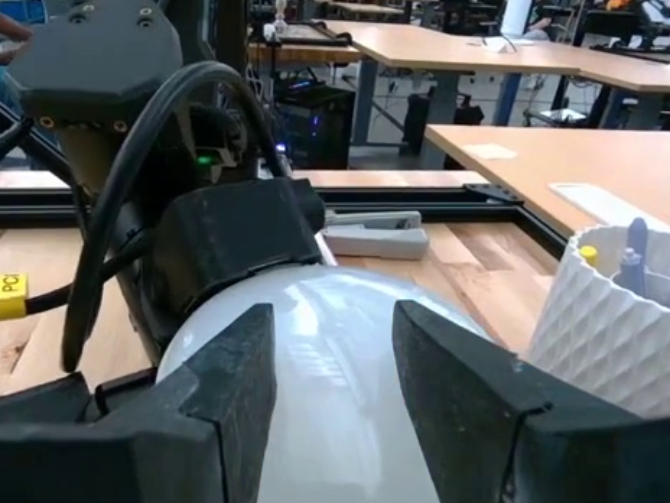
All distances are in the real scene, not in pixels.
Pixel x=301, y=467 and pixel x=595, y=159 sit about 94.8 centimetres from each other.
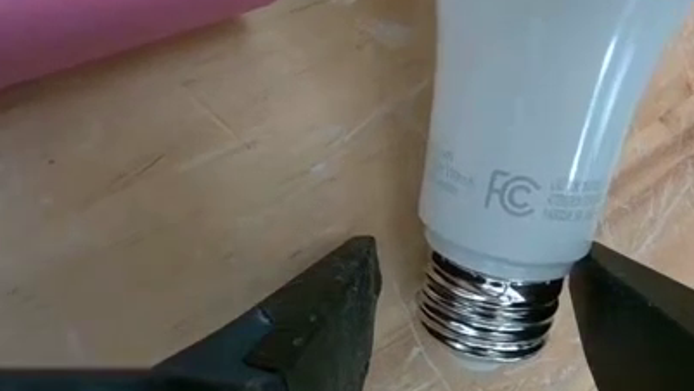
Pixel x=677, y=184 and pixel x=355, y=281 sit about 10.2 centimetres from each other.
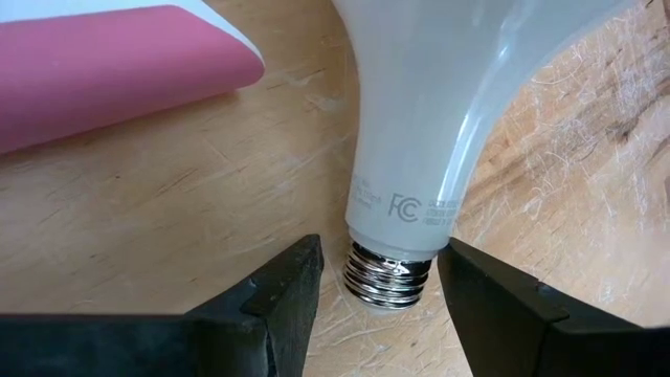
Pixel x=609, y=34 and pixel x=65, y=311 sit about 27.8 centimetres from each other.
